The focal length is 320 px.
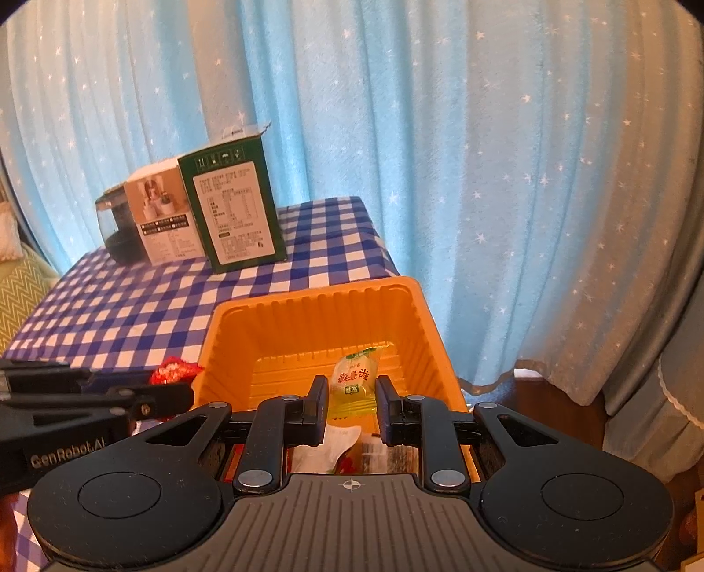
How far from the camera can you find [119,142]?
28.41 inches

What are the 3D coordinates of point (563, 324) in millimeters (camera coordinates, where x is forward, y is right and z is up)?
(956, 725, -69)

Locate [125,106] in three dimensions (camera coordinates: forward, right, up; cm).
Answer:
(63.7, -63.7, 55.8)

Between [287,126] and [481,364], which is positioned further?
[481,364]

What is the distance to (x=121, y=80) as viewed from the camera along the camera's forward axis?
1.915ft

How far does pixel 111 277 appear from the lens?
0.566 meters

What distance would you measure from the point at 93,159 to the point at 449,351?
1365 millimetres

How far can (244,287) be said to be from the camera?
1.521 feet

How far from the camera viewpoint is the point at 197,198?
1.414 ft

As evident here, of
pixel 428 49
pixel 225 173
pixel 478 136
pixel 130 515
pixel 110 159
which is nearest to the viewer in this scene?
pixel 130 515

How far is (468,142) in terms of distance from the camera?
2.061ft

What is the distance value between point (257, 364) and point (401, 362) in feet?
0.513

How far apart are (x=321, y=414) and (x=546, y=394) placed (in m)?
1.289

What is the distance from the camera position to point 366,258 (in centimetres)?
49.5

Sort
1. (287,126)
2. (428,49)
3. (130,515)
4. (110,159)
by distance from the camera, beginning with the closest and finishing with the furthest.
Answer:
(130,515)
(428,49)
(287,126)
(110,159)

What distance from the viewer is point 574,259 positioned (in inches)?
31.40

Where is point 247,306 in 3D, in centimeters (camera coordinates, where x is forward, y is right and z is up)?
(33.4, -10.9, -0.2)

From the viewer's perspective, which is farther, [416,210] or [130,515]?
[416,210]

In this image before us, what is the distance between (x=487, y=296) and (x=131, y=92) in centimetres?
115.3

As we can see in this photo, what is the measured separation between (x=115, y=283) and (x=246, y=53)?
57.0cm

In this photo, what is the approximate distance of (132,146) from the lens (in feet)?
2.349

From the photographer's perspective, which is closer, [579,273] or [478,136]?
[478,136]

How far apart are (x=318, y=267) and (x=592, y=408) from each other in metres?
1.198
